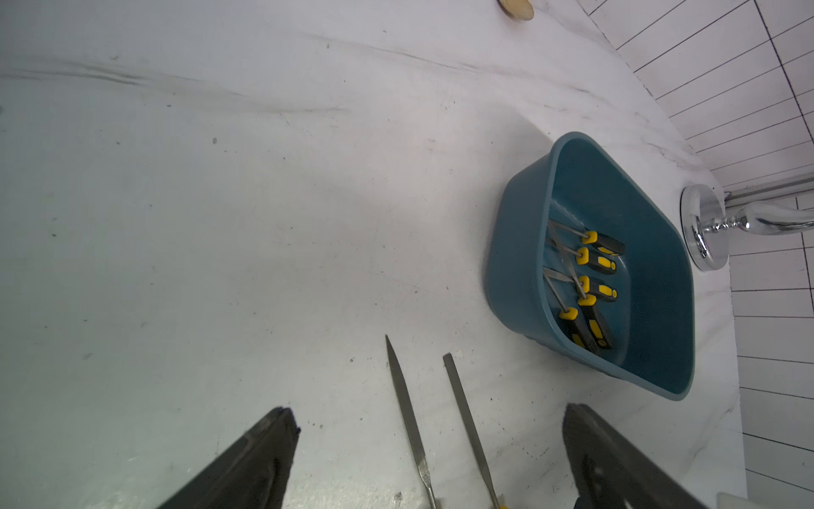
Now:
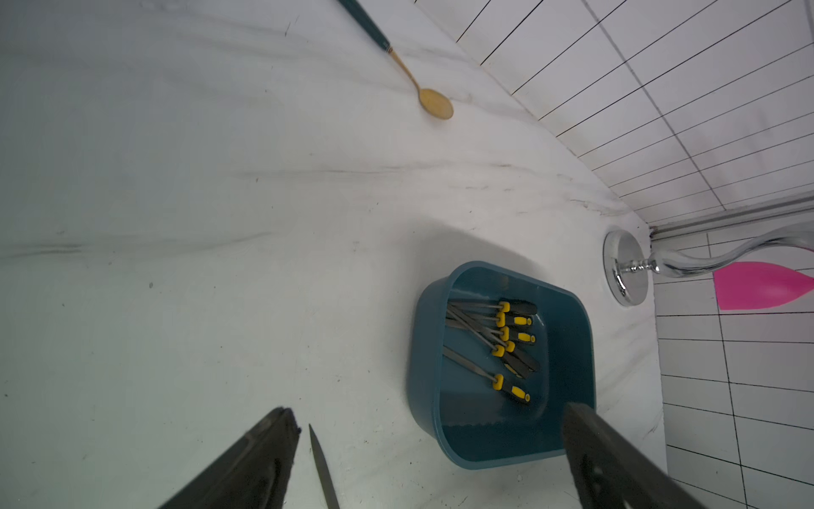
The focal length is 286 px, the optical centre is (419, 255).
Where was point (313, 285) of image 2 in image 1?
[388, 177]
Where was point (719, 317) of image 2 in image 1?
[810, 291]
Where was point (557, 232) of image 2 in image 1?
[634, 177]
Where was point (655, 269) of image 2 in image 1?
[745, 226]
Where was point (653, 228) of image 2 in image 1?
[727, 193]
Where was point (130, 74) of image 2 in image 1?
out of view
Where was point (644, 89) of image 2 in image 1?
[756, 1]
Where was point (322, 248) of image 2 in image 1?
[398, 138]
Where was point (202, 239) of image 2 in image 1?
[270, 97]
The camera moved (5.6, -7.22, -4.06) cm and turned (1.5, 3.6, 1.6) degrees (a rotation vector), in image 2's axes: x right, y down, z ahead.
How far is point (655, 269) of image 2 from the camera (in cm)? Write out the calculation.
Match in image 1: (745, 226)
Lens distortion: small
Without the rotation = (745, 226) rotated by (-1.5, -3.6, -1.6) degrees = (705, 227)
Shift in x = 705 - 655 = 50 px
Pixels from centre = 705 - 419 = 286 px
Depth = (focal length × move right - pixels from centre × move ahead) / shift = (286 × 5.6 - 286 × (-4.06)) / 50 = (1601.6 - (-1161.16)) / 50 = 2762.76 / 50 = 55.3 cm
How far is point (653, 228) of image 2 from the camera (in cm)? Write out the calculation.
Match in image 1: (727, 193)
Lens distortion: small
Without the rotation = (727, 193) rotated by (-1.5, -3.6, -1.6) degrees = (688, 197)
Shift in x = 688 - 653 = 35 px
Pixels from centre = 688 - 419 = 269 px
Depth = (focal length × move right - pixels from centre × move ahead) / shift = (286 × 5.6 - 269 × (-4.06)) / 35 = (1601.6 - (-1092.14)) / 35 = 2693.74 / 35 = 77.0 cm
